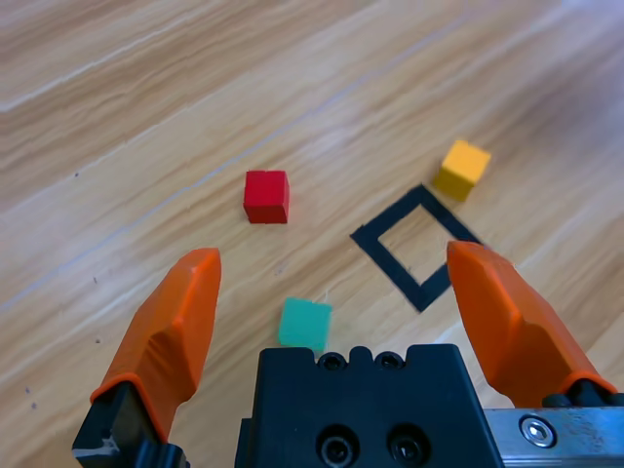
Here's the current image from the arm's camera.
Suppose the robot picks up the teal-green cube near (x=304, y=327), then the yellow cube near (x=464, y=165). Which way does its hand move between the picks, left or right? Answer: right
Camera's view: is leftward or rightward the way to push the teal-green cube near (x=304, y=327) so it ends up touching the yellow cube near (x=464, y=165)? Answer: rightward
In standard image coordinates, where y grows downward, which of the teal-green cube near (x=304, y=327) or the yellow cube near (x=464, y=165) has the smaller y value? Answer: the yellow cube
